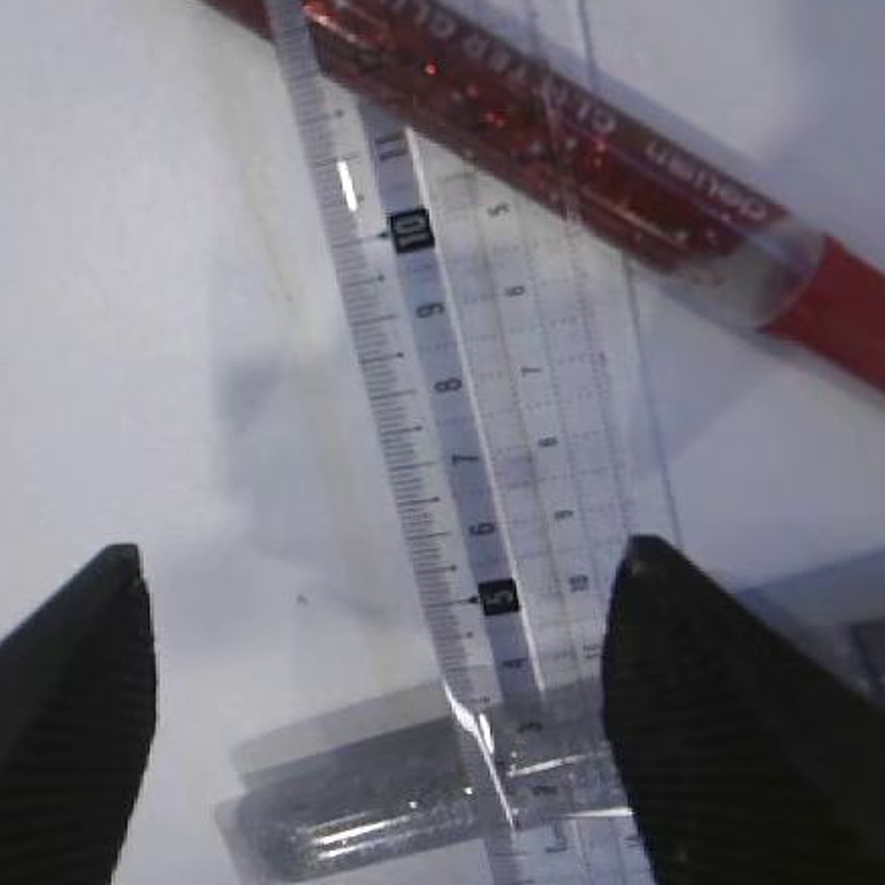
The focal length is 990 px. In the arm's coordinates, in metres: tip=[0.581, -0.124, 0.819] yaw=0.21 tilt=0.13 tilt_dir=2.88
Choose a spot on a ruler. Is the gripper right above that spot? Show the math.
Ruler: at (472, 422)
Going straight down, the gripper lands at: (384, 521)
Error right in the picture: about 0.011 m
Error up in the picture: about 0.015 m
Picture right, in the arm's axes = (cos(yaw), sin(yaw)) = (cos(0.21), sin(0.21)) = (0.978, 0.208)
Picture up, in the arm's axes = (-sin(yaw), cos(yaw)) = (-0.208, 0.978)
Move = error right * picture right + error up * picture up = 0.011 * (0.978, 0.208) + 0.015 * (-0.208, 0.978) = (0.008, 0.017) m
New position = tip + move = (0.581, -0.124) + (0.008, 0.017) = (0.589, -0.107) m
Length of the move = sqrt(0.008^2 + 0.017^2) = 0.019 m
Lined up (within 0.02 m)? 0.019 < 0.02, so yes
